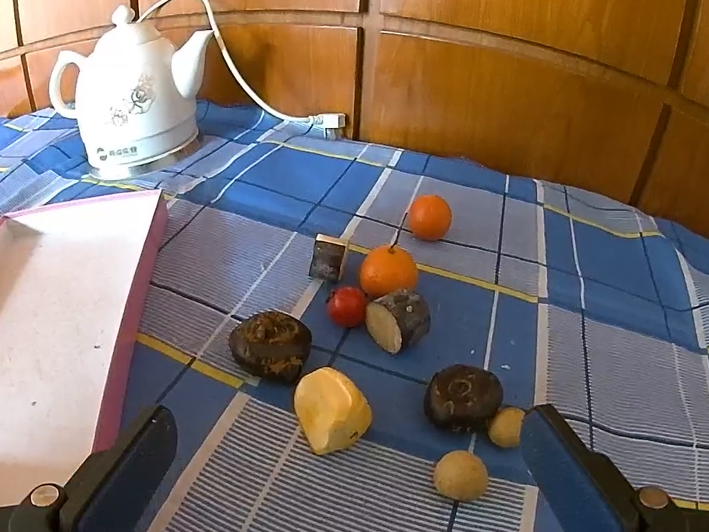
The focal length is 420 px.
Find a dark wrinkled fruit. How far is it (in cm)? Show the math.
Location: (271, 346)
Endpoints: (235, 329), (305, 359)
Size in pixels = √((305 − 235)² + (359 − 329)²) = 76 px
Real size ≈ 4.5 cm
Distance from the camera = focal length × real size ÷ size in pixels = 420 × 4.5 ÷ 76 = 24.9 cm
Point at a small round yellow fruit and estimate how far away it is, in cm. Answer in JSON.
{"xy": [502, 429], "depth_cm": 20.6}
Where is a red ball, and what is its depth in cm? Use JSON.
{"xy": [347, 302], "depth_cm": 26.8}
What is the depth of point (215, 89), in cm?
55.1
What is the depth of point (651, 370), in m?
0.255
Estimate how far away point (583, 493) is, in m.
0.068
